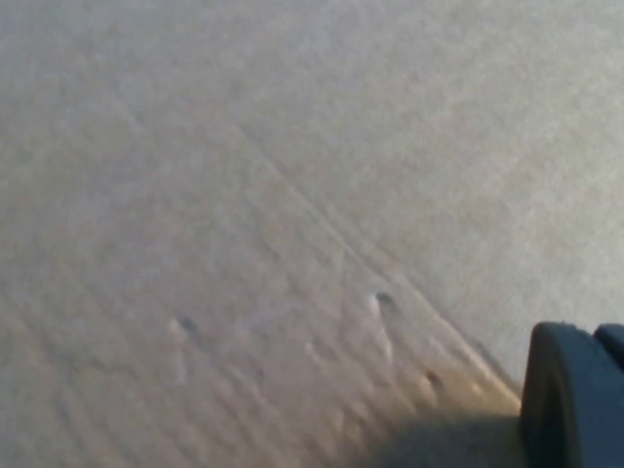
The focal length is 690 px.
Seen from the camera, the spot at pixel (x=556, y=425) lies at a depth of 96 mm.
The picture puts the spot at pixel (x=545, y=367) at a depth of 106 mm.
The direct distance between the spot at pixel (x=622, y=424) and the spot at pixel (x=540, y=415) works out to 26 mm.
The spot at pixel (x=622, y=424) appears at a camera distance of 82 mm.
